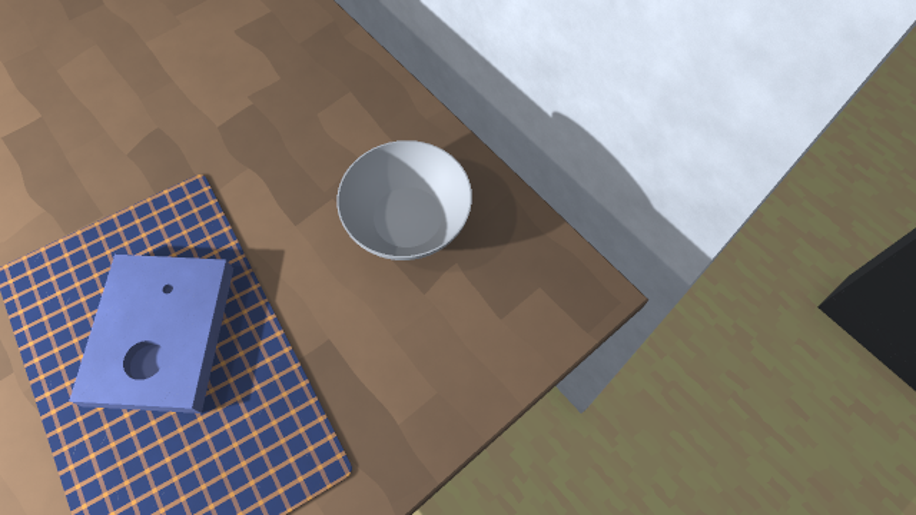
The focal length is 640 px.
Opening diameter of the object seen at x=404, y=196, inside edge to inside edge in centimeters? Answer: 14 cm
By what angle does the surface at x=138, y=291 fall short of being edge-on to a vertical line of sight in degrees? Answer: 90 deg
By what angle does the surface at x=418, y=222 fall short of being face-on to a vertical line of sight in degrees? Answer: 0 deg
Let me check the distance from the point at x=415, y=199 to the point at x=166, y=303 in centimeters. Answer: 27 cm
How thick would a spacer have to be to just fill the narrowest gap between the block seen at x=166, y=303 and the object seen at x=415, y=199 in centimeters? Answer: 12 cm
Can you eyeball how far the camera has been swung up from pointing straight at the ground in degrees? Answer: 25 deg
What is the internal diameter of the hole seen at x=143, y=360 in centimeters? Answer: 4 cm
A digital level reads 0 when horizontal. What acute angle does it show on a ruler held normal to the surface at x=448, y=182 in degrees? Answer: 39 deg
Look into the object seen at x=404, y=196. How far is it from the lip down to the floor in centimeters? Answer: 4 cm
